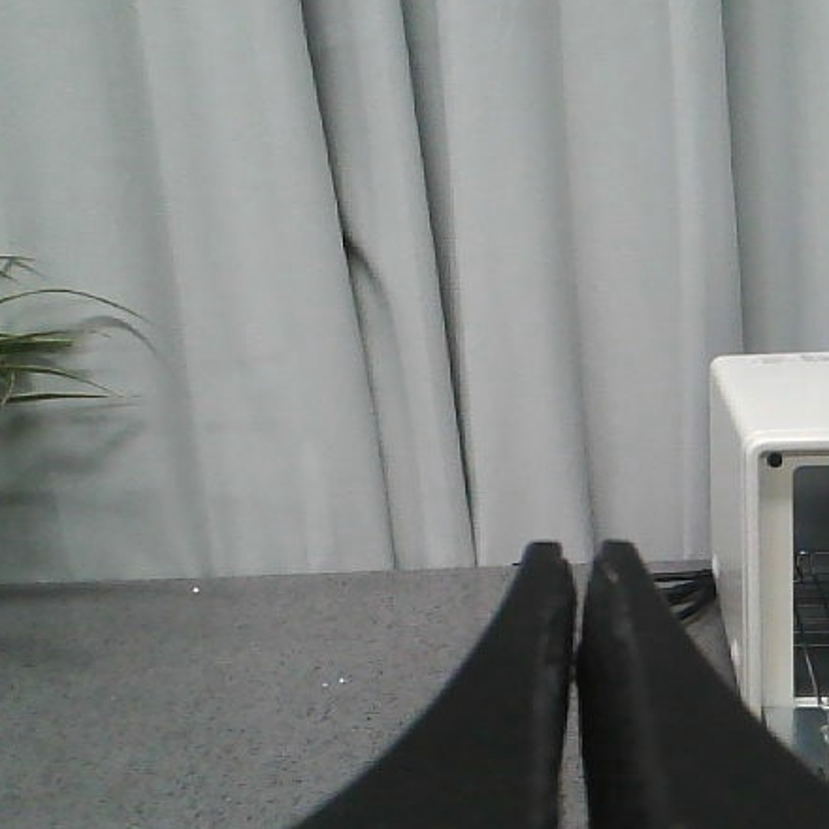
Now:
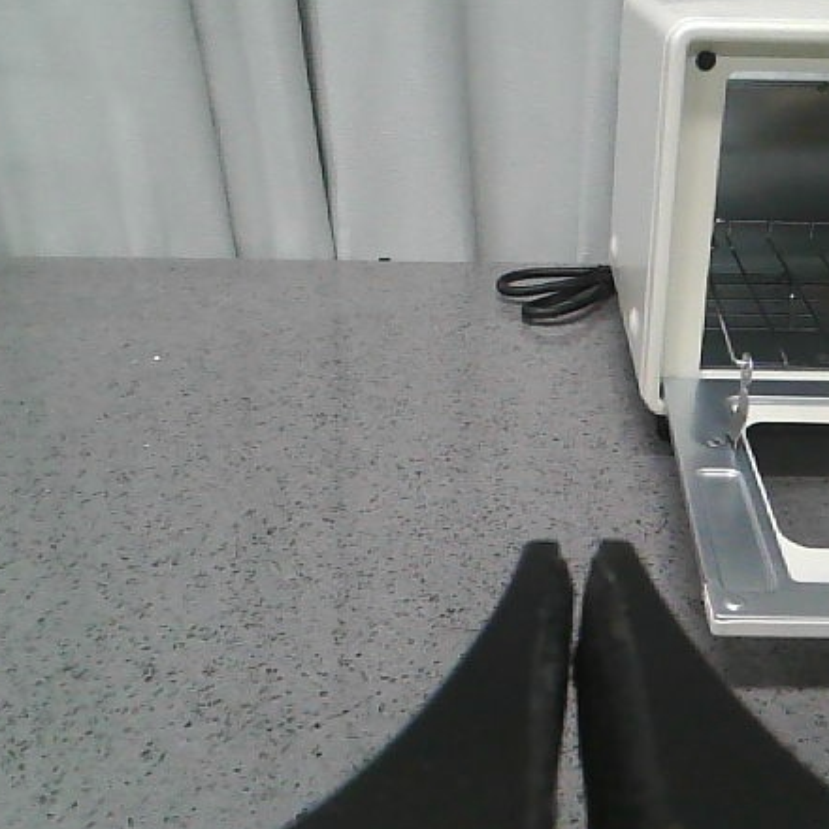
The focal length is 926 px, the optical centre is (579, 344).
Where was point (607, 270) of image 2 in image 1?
[710, 575]
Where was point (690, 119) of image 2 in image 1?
[766, 503]
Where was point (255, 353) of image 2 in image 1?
[418, 670]
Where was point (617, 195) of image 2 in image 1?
[713, 520]
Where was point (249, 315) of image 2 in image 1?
[410, 630]
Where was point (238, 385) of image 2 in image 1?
[408, 704]
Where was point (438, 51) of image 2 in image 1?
[559, 396]
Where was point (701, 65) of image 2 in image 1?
[772, 463]
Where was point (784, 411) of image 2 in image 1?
out of view
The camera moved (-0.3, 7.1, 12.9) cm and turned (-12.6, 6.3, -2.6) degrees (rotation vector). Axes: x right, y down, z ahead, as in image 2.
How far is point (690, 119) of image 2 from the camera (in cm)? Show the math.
In image 1: (766, 503)
Lens distortion: small
Corrected for the turn = (766, 503) rotated by (12.6, -6.3, 2.6) degrees = (657, 303)
Shift in y = 303 - 119 = 184 px
Pixels from centre = 303 - 344 = -41 px
Depth = (focal length * move down - pixels from centre * move ahead) / shift = (926 * 7.1 - (-41) * 12.9) / 184 = (6574.6 - (-528.9)) / 184 = 7103.5 / 184 = 38.6 cm
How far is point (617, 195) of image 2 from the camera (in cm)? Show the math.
In image 1: (713, 520)
Lens distortion: small
Corrected for the turn = (713, 520) rotated by (12.6, -6.3, 2.6) degrees = (605, 317)
Shift in y = 317 - 195 = 122 px
Pixels from centre = 317 - 344 = -27 px
Depth = (focal length * move down - pixels from centre * move ahead) / shift = (926 * 7.1 - (-27) * 12.9) / 122 = (6574.6 - (-348.3)) / 122 = 6922.9 / 122 = 56.7 cm
